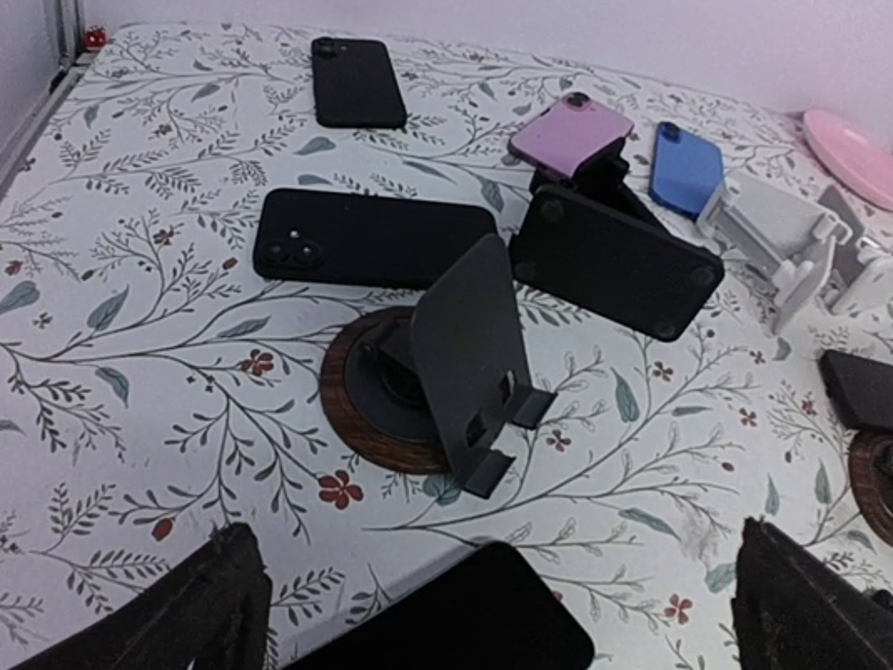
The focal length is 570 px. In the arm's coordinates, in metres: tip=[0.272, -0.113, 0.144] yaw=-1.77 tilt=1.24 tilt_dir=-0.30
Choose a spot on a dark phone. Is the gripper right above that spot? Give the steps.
Dark phone: pixel (878, 396)
Going straight down, the gripper lands at: (405, 644)
Error right in the image ~ 0.323 m
Error up in the image ~ 0.151 m
Image right, in the arm's axes = (cos(yaw), sin(yaw)) = (cos(-1.77), sin(-1.77)) = (-0.198, -0.980)
Image up, in the arm's axes = (-sin(yaw), cos(yaw)) = (0.980, -0.198)
Move = error right * image right + error up * image up = 0.323 * (-0.198, -0.980) + 0.151 * (0.980, -0.198) = (0.084, -0.346) m
Goal = tip + move = (0.272, -0.113) + (0.084, -0.346) = (0.356, -0.459) m
Length of the move = sqrt(0.084**2 + (-0.346)**2) = 0.356 m
Lined up (within 0.02 m)? 0.356 >= 0.02, so no
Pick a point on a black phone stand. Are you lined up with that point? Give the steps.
Black phone stand: pixel (444, 380)
Going straight down, the gripper lands at: (405, 644)
Error right in the image ~ 0.001 m
Error up in the image ~ 0.094 m
Image right, in the arm's axes = (cos(yaw), sin(yaw)) = (cos(-1.77), sin(-1.77)) = (-0.198, -0.980)
Image up, in the arm's axes = (-sin(yaw), cos(yaw)) = (0.980, -0.198)
Move = error right * image right + error up * image up = 0.001 * (-0.198, -0.980) + 0.094 * (0.980, -0.198) = (0.092, -0.020) m
Goal = tip + move = (0.272, -0.113) + (0.092, -0.020) = (0.364, -0.133) m
Length of the move = sqrt(0.092**2 + (-0.020)**2) = 0.094 m
Lined up (within 0.02 m)? 0.094 >= 0.02, so no
